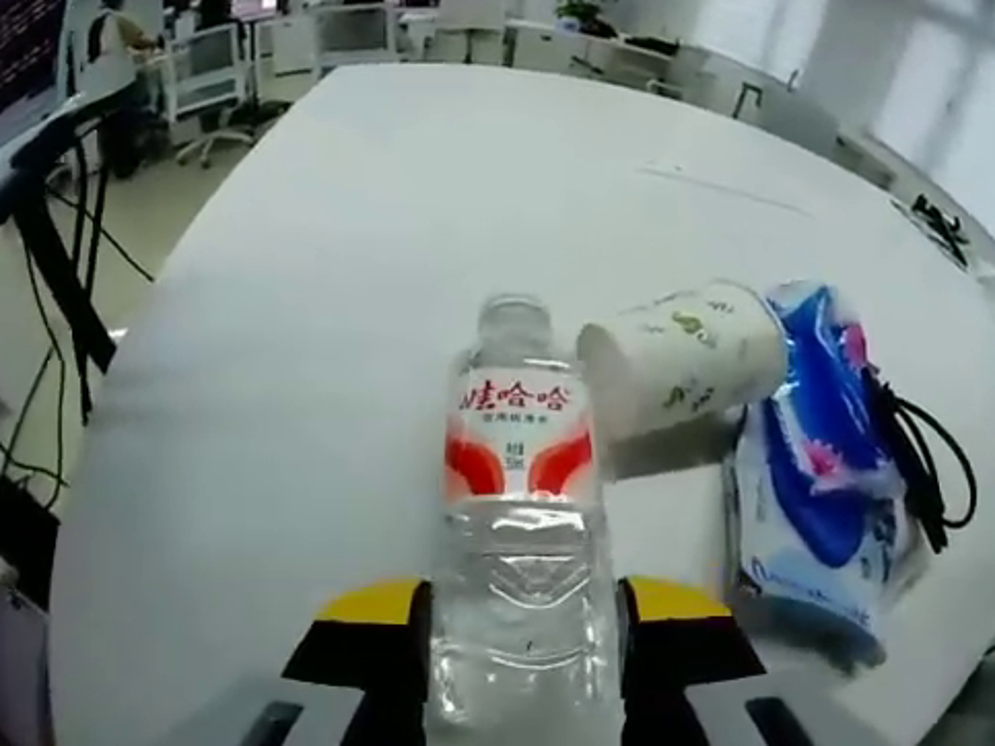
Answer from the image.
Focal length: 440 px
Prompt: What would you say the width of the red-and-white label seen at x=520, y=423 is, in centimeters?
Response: Somewhere near 4.5cm.

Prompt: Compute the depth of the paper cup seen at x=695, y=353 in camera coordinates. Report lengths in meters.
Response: Close to 0.168m.

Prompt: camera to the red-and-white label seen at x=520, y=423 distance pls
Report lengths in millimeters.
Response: I'd estimate 134mm.

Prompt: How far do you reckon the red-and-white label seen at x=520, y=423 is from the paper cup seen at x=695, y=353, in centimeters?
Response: About 8.2cm.

